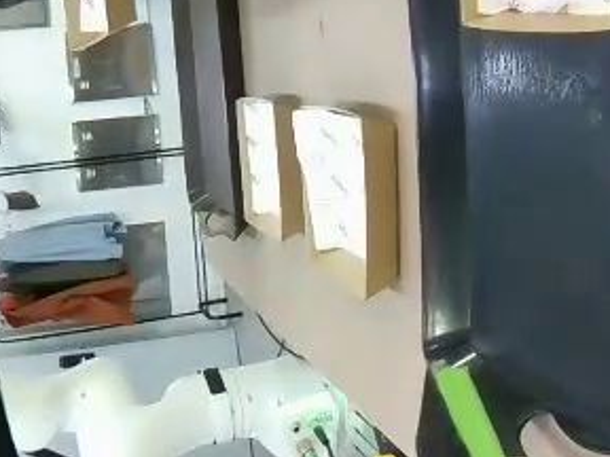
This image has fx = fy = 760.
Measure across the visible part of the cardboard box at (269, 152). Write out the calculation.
True size ≈ 15.5 cm
Edges: (266, 99), (274, 238)
Apparent size = √((274 - 266)² + (238 - 99)²) = 139 px
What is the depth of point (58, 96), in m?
4.54
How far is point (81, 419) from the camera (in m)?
1.08
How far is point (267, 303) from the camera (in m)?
0.94
